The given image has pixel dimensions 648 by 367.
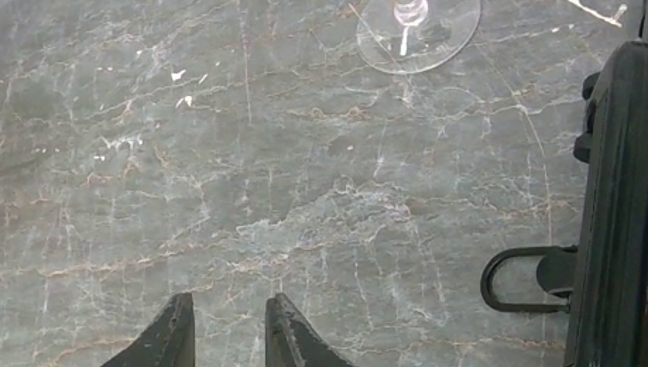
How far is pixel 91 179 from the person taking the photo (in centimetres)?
39.8

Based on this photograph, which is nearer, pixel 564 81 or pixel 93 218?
pixel 564 81

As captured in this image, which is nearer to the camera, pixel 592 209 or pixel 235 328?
pixel 592 209

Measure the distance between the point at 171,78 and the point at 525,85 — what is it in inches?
8.71

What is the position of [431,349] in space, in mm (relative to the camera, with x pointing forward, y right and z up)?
(279, 48, -75)

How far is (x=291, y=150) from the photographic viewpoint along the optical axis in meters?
0.351

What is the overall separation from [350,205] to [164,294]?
0.118 metres

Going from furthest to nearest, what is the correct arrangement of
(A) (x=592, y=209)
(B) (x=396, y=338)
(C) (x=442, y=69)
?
(C) (x=442, y=69) → (B) (x=396, y=338) → (A) (x=592, y=209)

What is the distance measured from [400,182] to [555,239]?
77 millimetres

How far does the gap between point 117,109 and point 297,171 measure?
15.4 cm

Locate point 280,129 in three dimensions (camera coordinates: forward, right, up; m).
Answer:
(0.360, -0.027, 0.031)

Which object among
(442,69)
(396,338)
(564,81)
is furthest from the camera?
(442,69)

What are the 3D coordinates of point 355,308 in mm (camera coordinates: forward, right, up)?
(299, 14, -61)

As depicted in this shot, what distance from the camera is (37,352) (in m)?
0.354

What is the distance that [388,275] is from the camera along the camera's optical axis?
0.301 meters

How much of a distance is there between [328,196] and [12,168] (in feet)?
0.844

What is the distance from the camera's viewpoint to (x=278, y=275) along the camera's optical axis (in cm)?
32.1

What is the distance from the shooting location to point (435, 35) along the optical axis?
35.0cm

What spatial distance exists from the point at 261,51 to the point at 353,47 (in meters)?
0.061

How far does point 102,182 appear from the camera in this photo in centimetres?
39.3

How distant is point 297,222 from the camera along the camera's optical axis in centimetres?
33.0

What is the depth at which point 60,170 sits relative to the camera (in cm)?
41.3
